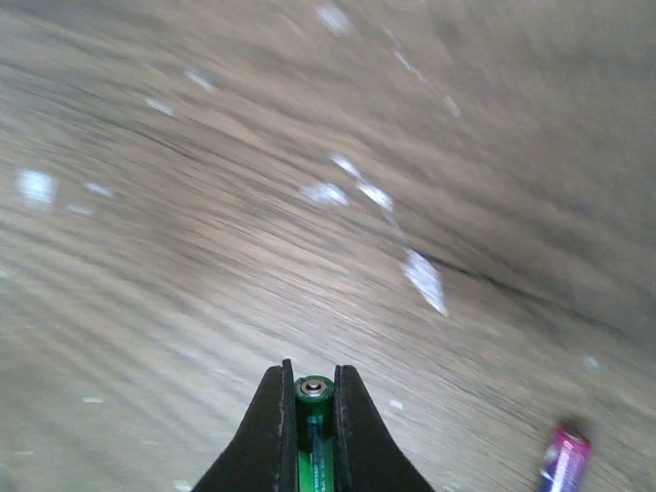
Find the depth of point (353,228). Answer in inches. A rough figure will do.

The depth is 6 in.

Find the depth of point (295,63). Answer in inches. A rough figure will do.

The depth is 6 in.

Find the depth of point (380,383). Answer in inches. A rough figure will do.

The depth is 6 in.

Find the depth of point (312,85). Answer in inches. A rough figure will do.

The depth is 6 in.

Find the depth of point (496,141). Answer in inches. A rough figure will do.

The depth is 5 in.

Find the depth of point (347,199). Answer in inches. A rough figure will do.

The depth is 6 in.

